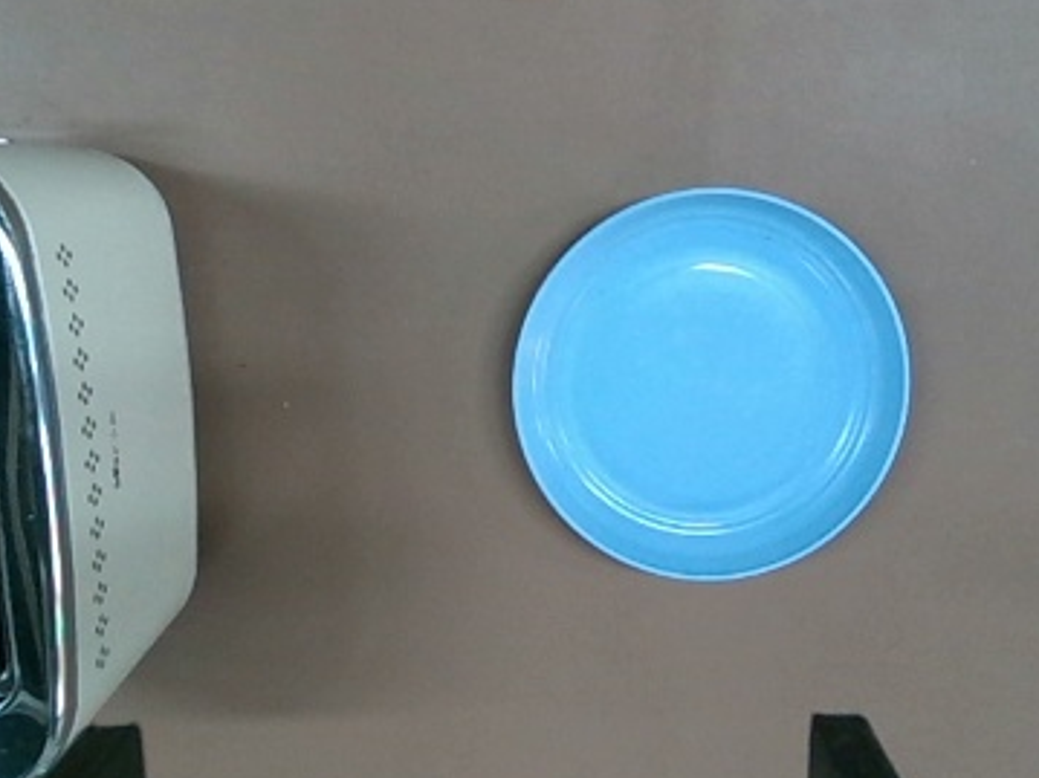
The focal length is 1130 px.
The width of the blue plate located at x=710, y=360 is 0.198 metres.
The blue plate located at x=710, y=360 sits 0.572 metres from the camera.
